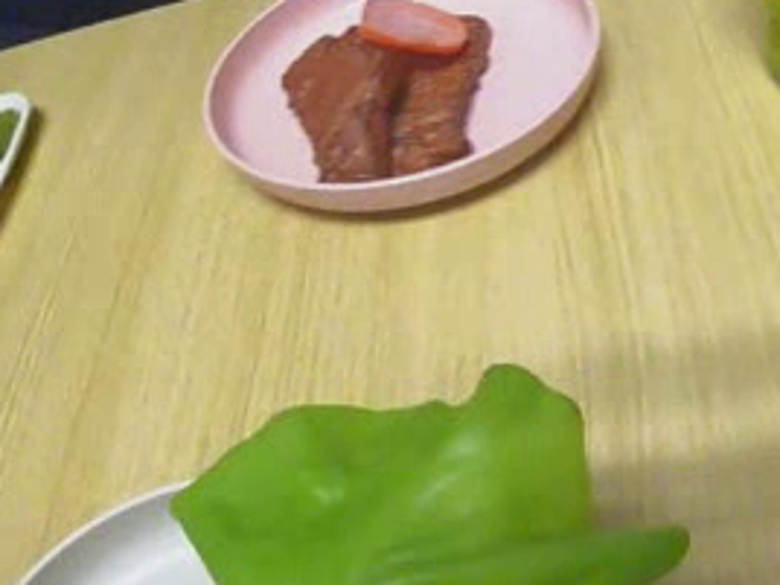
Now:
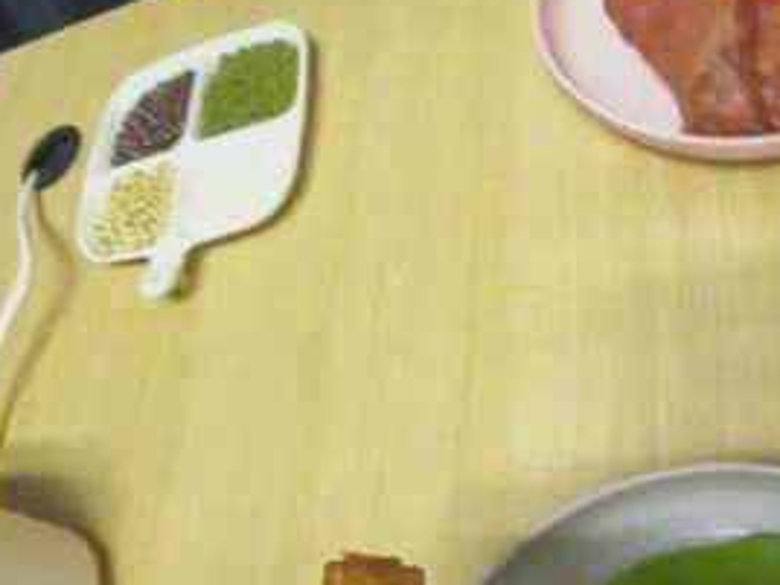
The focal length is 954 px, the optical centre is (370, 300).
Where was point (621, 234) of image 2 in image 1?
[246, 279]
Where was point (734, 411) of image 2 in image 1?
hidden
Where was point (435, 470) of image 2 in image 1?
[37, 485]
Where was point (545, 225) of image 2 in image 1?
[180, 269]
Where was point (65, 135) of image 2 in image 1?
out of view
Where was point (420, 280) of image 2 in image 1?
[62, 315]
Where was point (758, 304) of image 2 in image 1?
[352, 339]
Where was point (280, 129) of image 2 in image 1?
out of view
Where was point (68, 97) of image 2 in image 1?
out of view
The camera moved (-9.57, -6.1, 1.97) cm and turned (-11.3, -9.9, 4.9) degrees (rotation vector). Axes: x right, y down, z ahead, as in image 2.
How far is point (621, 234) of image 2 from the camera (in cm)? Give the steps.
In image 1: (246, 279)
Lens distortion: too large to triangulate
Depth ≈ 39.9 cm
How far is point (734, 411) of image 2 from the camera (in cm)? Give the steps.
In image 1: hidden, so can't triangulate
Depth ≈ 34.1 cm
